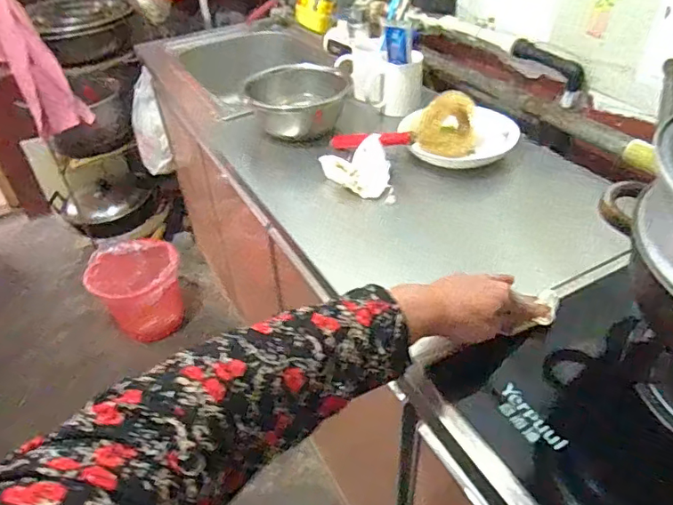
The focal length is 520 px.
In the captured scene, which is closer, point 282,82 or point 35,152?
point 282,82

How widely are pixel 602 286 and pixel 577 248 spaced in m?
0.207

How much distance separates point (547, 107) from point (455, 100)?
180 millimetres

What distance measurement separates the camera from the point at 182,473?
267mm

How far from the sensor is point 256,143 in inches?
36.06

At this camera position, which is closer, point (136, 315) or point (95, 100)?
point (136, 315)

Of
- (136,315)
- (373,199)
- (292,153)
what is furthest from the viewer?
(136,315)

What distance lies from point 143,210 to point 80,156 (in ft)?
0.917

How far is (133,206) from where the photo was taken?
184.3cm

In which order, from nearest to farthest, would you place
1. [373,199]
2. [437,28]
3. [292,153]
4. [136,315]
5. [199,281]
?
[373,199]
[292,153]
[437,28]
[136,315]
[199,281]

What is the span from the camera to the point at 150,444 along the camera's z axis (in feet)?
0.864

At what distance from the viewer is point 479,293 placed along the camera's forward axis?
0.461m

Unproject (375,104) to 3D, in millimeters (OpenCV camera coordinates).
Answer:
(71, -270, 940)

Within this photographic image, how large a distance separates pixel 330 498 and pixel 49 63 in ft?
4.546

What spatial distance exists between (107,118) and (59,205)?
42.5cm

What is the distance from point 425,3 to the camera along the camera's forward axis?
1070mm

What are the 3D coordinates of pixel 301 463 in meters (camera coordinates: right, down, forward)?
(-0.083, 0.502, 1.225)

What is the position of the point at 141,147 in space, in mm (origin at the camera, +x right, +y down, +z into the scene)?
(-594, -322, 1577)

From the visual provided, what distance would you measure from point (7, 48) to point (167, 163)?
1.621ft

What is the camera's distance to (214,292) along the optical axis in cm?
172.5

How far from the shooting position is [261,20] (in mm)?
1391

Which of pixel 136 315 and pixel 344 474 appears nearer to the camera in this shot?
pixel 344 474

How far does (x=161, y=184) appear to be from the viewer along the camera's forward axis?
6.048 feet
